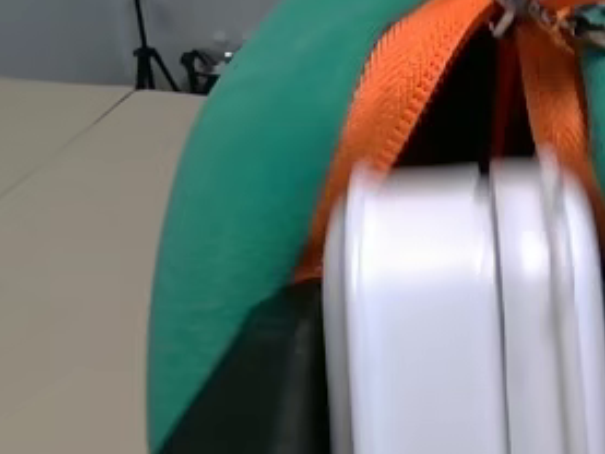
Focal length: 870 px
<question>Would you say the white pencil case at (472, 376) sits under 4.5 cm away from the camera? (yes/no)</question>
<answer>no</answer>
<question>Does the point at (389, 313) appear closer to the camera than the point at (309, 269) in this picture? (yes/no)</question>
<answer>yes</answer>
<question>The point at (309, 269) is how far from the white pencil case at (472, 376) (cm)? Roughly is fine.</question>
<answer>3 cm</answer>
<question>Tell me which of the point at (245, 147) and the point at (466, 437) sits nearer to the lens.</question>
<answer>the point at (466, 437)</answer>
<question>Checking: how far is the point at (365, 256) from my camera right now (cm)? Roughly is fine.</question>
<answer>10 cm</answer>
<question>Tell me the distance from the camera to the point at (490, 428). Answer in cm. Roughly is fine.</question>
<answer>9 cm</answer>
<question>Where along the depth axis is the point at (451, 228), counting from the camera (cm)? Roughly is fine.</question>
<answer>10 cm</answer>
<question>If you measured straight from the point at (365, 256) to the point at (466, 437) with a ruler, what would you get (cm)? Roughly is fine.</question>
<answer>2 cm</answer>
